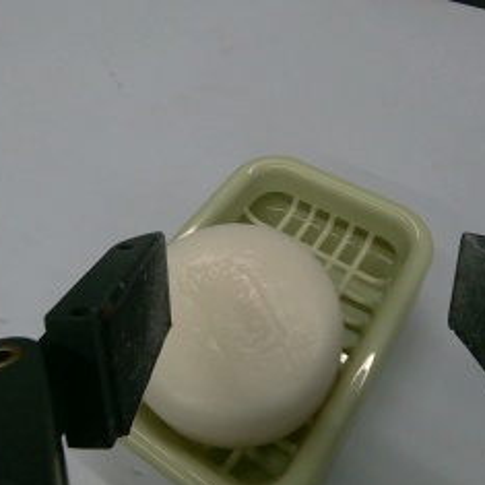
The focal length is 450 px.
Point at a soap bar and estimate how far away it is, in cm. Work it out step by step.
Pixel: (250, 331)
Edges: (231, 447), (267, 227)
Span in pixels = √((267 − 231)² + (447 − 227)²) = 223 px
Physical span ≈ 6.5 cm
Distance from the camera = focal length × physical span ÷ span in pixels = 450 × 6.5 ÷ 223 = 13.1 cm
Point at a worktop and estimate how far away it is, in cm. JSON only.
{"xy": [44, 124], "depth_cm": 25.2}
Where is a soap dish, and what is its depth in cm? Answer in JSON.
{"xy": [384, 256], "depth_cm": 17.9}
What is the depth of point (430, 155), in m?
0.230
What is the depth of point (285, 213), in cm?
19.3
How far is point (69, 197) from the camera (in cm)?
22.3
